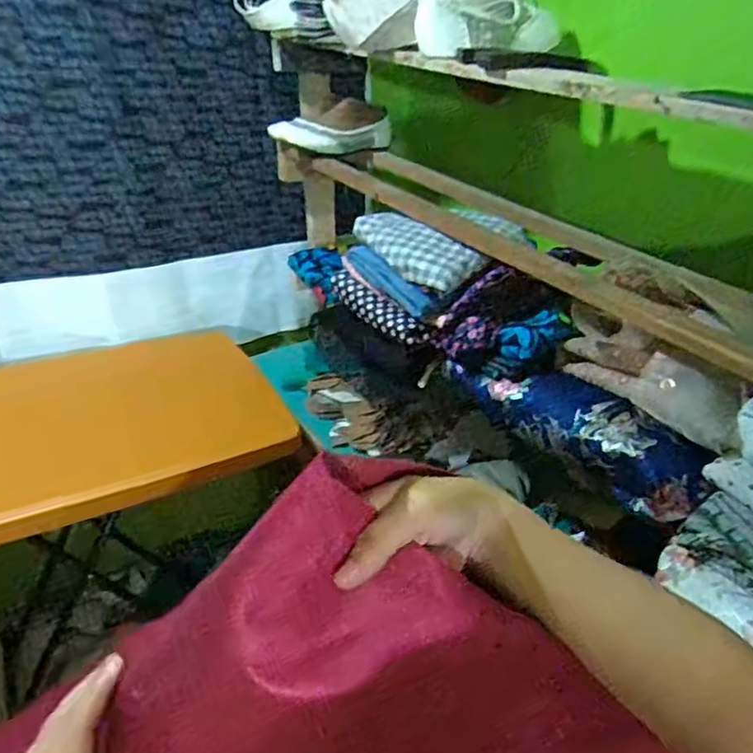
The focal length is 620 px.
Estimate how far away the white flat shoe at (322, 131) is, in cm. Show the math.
Opposite edges: (269, 136), (389, 120)
Actual size across the view ≈ 24.8 cm
Size in pixels = √((389 − 269)² + (136 − 120)²) = 121 px
Depth = focal length × actual size ÷ size in pixels = 620 × 24.8 ÷ 121 = 127.1 cm
